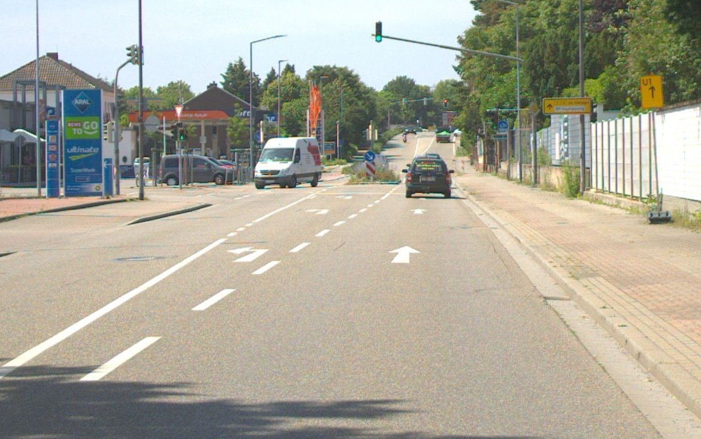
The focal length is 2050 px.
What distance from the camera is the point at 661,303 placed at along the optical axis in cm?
1989

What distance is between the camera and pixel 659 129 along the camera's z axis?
48223 millimetres

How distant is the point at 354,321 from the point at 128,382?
215 inches

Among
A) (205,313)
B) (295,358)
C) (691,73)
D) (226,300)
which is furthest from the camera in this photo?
(691,73)

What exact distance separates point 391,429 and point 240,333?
20.2 feet

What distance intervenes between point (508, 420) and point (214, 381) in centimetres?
260

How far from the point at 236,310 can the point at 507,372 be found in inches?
220

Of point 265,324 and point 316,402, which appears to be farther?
point 265,324

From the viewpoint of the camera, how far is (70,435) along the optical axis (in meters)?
10.9

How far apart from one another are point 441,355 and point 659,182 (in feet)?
110

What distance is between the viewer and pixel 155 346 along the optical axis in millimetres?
15951

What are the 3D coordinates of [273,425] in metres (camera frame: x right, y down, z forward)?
(-0.43, 1.13, 11.43)

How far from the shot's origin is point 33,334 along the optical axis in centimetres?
1756

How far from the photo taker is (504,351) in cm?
1603

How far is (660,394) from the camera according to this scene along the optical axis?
13.4m

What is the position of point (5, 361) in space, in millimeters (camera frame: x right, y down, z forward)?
(-2538, 1038, 15189)

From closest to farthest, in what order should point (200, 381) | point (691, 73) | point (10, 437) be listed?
point (10, 437) → point (200, 381) → point (691, 73)

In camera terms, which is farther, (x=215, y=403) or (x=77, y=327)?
(x=77, y=327)

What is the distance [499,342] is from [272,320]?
272cm

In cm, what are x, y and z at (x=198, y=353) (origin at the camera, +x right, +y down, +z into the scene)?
(-114, 100, 1548)

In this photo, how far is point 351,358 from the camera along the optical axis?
49.9ft

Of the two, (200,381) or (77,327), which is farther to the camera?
(77,327)

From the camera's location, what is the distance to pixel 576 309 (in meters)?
20.6
